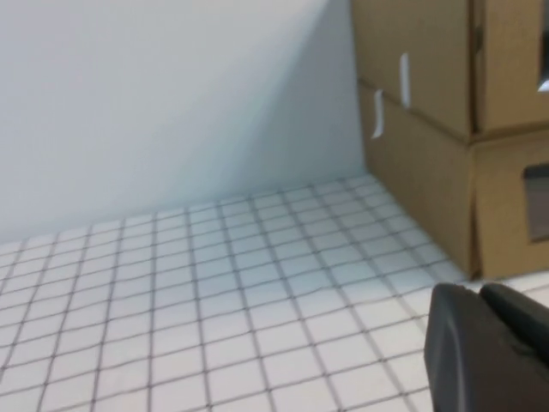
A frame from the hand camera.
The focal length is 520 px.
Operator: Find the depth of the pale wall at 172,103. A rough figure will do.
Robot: From the lens, the pale wall at 172,103 is about 70cm away.
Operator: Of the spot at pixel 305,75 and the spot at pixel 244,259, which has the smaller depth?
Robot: The spot at pixel 305,75 and the spot at pixel 244,259 differ in depth, and the closer of them is the spot at pixel 244,259.
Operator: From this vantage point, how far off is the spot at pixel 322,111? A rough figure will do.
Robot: The spot at pixel 322,111 sits 74cm from the camera.
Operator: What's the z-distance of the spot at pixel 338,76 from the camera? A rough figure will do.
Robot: The spot at pixel 338,76 is at a depth of 72cm.
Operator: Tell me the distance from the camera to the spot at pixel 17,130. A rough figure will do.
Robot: In this image, the depth of the spot at pixel 17,130 is roughly 69cm.
